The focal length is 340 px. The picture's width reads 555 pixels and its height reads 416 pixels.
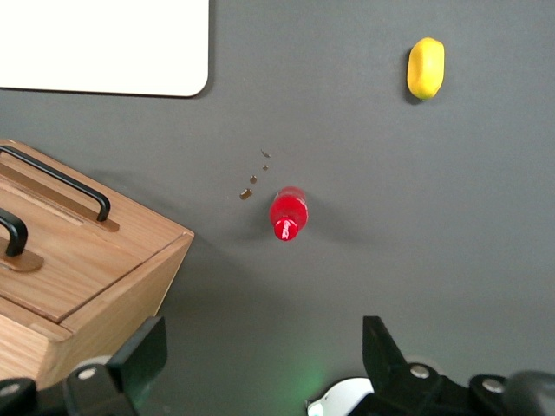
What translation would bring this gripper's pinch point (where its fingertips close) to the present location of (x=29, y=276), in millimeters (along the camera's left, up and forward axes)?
(206, -5, 129)

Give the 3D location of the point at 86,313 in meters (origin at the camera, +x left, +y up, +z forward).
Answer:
(0.165, -0.089, 0.280)

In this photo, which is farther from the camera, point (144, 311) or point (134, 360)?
point (144, 311)

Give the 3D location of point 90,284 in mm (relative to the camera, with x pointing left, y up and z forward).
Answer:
(180, -72, 312)

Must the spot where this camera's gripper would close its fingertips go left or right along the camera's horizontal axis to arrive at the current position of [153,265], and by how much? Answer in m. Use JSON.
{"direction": "left", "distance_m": 0.147}

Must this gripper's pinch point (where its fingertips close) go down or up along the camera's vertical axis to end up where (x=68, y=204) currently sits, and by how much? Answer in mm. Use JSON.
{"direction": "up", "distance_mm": 58}

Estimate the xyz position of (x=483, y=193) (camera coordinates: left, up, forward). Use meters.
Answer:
(-0.331, 0.024, 0.544)

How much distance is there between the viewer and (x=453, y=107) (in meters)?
0.519

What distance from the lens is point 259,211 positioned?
0.560 meters

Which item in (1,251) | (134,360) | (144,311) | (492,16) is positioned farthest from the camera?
(492,16)

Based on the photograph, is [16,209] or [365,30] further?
[365,30]

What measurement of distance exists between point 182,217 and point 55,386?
482mm

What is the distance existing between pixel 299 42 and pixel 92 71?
0.329 meters

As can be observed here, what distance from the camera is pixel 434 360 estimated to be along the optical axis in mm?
605

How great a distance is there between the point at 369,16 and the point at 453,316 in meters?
0.518

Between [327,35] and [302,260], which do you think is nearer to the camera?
[327,35]

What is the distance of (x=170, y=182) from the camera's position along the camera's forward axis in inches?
21.83

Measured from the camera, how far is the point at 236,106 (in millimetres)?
528

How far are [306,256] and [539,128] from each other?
16.64 inches

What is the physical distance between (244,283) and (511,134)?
499 mm

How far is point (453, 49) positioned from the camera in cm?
50.3

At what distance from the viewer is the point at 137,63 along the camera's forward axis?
0.518 m

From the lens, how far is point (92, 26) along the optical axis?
1.674 feet

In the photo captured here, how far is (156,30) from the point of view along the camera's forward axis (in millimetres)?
508

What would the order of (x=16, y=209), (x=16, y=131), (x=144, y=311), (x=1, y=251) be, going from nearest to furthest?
(x=1, y=251)
(x=16, y=209)
(x=144, y=311)
(x=16, y=131)

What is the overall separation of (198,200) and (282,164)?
0.502ft

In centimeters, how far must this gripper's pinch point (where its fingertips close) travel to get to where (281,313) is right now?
45.9
